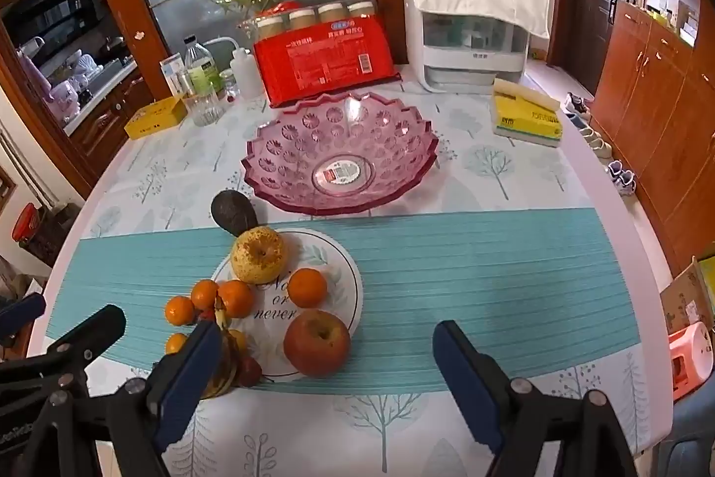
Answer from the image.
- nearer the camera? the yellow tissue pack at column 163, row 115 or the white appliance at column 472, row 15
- The white appliance is in front.
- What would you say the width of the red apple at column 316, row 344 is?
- The red apple at column 316, row 344: about 64 millimeters.
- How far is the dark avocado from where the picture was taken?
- The camera is 398 millimeters from the dark avocado.
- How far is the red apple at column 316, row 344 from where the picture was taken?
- It's 270 millimeters away.
